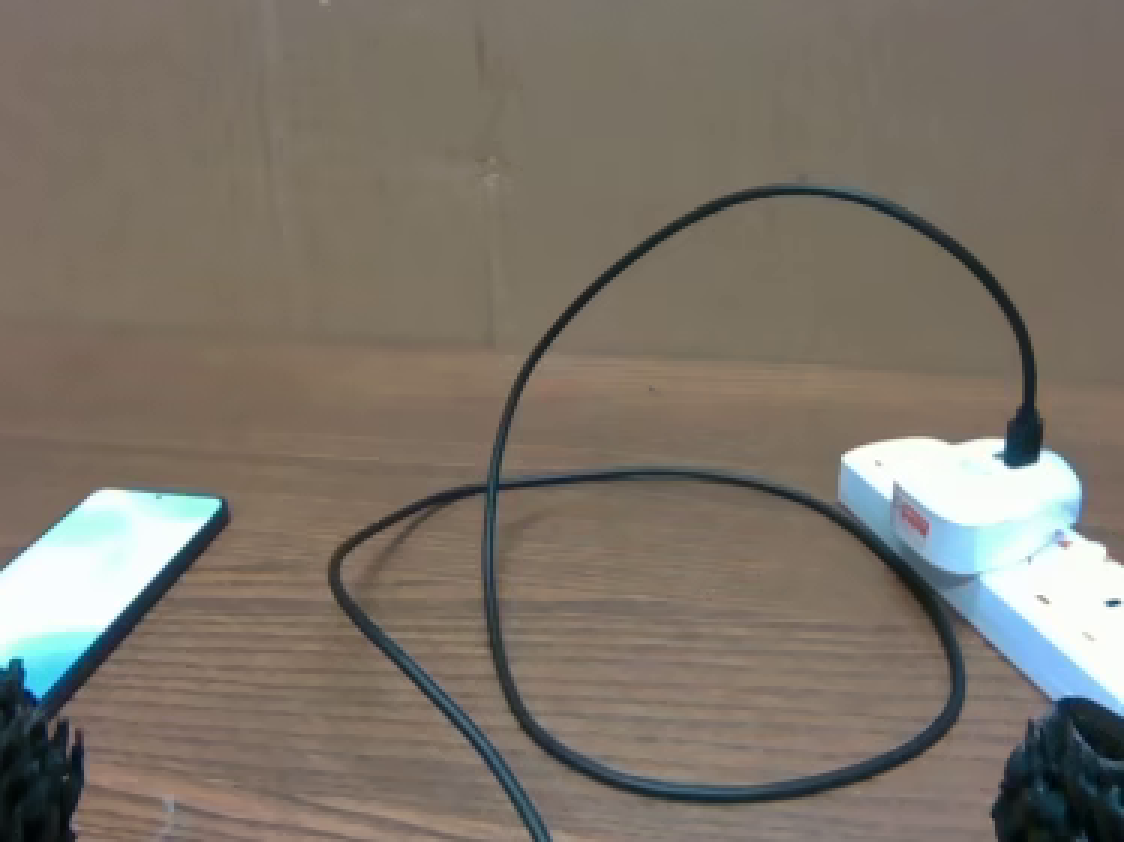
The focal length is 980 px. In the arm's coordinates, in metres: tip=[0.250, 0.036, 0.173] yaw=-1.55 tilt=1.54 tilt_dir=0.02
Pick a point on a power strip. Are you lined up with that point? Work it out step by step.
Power strip: at (975, 515)
Going straight down, the gripper lands: below the image
Error right in the image ≈ 0.151 m
Error up in the image ≈ 0.242 m
Image right, in the arm's axes = (cos(yaw), sin(yaw)) = (cos(-1.55), sin(-1.55)) = (0.021, -1.000)
Image up, in the arm's axes = (-sin(yaw), cos(yaw)) = (1.000, 0.021)
Move = error right × image right + error up × image up = 0.151 × (0.021, -1.000) + 0.242 × (1.000, 0.021) = (0.245, -0.146) m
Target = tip + move = (0.250, 0.036) + (0.245, -0.146) = (0.495, -0.110) m
Distance to move = √(0.245² + (-0.146)²) = 0.285 m
Lined up (within 0.02 m)? 0.285 ≥ 0.02, so no
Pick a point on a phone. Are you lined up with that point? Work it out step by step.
Phone: at (67, 599)
Going straight down, the gripper lands: below the image
Error right in the image ≈ -0.212 m
Error up in the image ≈ 0.252 m
Image right, in the arm's axes = (cos(yaw), sin(yaw)) = (cos(-1.55), sin(-1.55)) = (0.021, -1.000)
Image up, in the arm's axes = (-sin(yaw), cos(yaw)) = (1.000, 0.021)
Move = error right × image right + error up × image up = -0.212 × (0.021, -1.000) + 0.252 × (1.000, 0.021) = (0.248, 0.217) m
Target = tip + move = (0.250, 0.036) + (0.248, 0.217) = (0.498, 0.253) m
Distance to move = √(0.248² + 0.217²) = 0.330 m
Lined up (within 0.02 m)? 0.330 ≥ 0.02, so no
